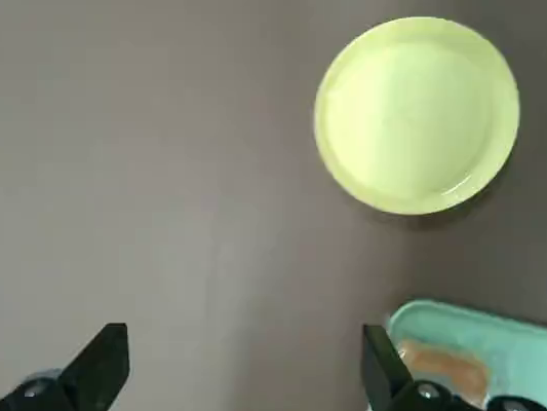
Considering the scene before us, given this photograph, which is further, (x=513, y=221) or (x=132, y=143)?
(x=132, y=143)

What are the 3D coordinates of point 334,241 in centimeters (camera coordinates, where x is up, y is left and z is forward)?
(-3.8, -6.3, 41.7)

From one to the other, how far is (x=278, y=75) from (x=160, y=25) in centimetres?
14.4

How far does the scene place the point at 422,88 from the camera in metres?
0.387

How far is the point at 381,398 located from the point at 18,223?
19.59 inches

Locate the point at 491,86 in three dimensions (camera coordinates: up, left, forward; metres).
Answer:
(0.111, -0.204, 0.372)

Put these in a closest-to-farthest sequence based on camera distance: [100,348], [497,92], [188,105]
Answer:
[100,348] → [497,92] → [188,105]

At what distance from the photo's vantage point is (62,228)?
467 mm

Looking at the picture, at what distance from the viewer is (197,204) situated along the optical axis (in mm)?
438

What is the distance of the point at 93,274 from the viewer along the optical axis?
464 mm

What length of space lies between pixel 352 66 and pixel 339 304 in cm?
24.3

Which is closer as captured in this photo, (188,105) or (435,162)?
(435,162)

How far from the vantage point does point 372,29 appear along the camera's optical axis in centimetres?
37.5

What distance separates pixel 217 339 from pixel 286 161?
21.2cm

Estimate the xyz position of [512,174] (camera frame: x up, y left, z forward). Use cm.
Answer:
(3.0, -23.0, 38.4)

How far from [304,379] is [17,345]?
35.6cm

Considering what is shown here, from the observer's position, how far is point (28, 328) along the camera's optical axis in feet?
1.591

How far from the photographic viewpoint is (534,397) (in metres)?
0.396

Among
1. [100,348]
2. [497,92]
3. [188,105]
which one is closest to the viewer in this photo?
[100,348]

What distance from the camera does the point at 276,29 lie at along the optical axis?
410 millimetres

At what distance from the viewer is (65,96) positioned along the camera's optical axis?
17.87 inches

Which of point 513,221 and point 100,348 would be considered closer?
point 100,348

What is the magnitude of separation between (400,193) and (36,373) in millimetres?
479
